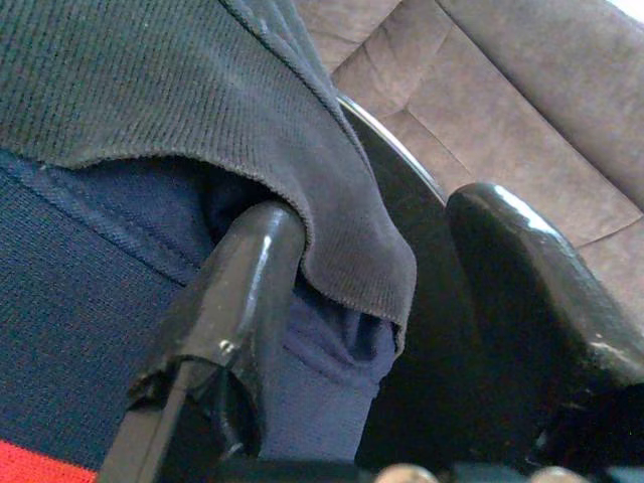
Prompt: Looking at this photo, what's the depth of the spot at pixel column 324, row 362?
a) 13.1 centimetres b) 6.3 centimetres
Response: a

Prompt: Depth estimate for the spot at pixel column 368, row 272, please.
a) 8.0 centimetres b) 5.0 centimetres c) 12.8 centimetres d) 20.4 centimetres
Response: c

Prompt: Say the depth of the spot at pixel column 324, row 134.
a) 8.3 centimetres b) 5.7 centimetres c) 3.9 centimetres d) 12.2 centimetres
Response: d

